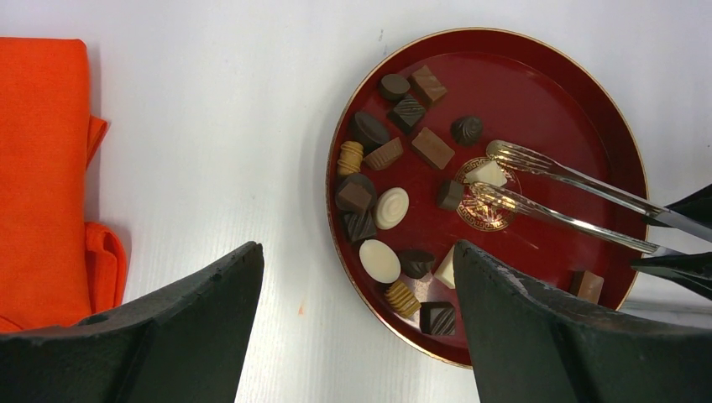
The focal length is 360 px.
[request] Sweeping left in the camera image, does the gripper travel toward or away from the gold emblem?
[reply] away from
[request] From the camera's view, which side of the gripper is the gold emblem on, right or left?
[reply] right
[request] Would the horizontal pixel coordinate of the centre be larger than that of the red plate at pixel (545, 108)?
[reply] no
